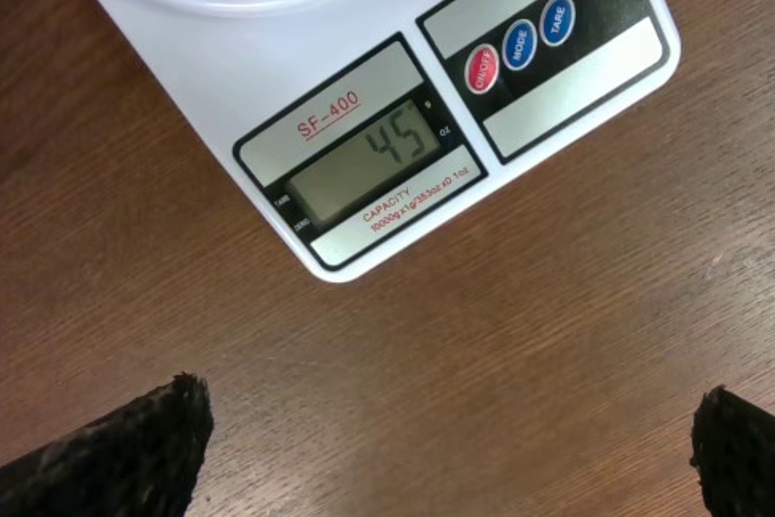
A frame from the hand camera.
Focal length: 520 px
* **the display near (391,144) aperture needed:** 2cm
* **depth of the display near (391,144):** 18cm
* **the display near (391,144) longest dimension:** 5cm
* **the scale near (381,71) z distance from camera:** 17cm
